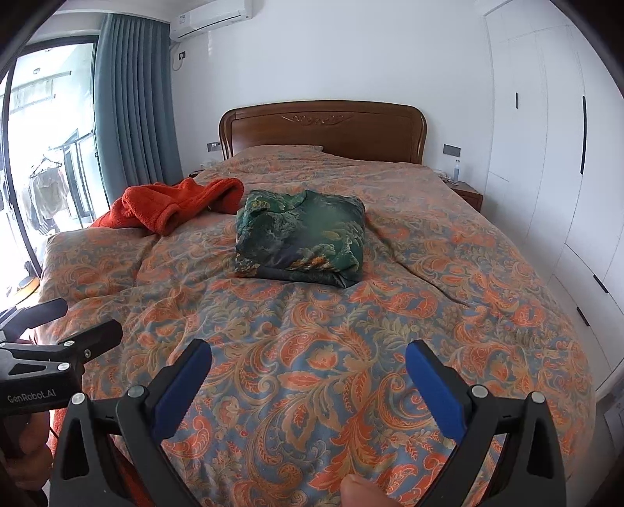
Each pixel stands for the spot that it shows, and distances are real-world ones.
### Can you estimate how far the point at (384, 321) is from the point at (271, 128)? Round it.
1.87m

### Along the viewing direction, how far away is the point at (181, 235)? Round it.
0.68m

### Along the viewing direction, how far away is the point at (352, 166)? Round it.
1.49m

### Ranking the point at (384, 321) and the point at (271, 128) by distance from the camera, which comes out farther?
the point at (271, 128)

